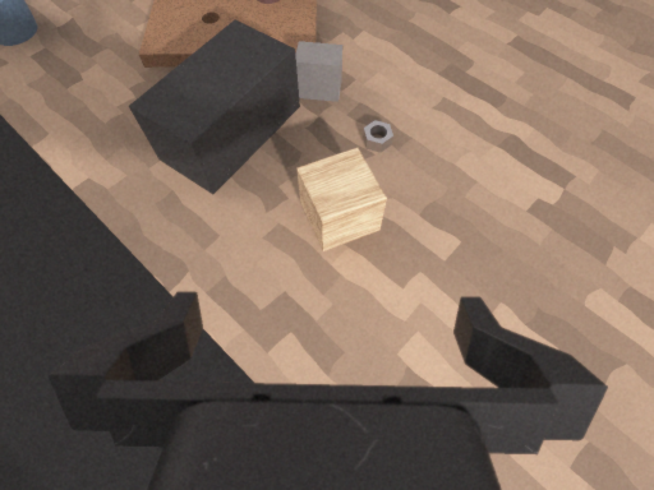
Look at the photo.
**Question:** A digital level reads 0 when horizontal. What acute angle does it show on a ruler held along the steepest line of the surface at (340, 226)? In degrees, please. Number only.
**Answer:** 90

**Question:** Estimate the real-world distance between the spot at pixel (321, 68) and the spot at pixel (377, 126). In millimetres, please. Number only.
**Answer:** 78

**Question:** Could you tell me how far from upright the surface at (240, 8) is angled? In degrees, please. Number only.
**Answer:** 90

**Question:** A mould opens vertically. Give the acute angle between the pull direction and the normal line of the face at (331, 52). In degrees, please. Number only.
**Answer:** 0

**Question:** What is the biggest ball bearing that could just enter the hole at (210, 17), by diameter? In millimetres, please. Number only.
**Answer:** 20

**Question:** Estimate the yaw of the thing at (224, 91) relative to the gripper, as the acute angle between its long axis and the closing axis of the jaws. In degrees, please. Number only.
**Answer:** 56

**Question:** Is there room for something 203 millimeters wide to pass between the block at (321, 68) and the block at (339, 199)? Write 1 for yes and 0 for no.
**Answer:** 0

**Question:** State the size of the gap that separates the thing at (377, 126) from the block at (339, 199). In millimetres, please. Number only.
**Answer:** 43

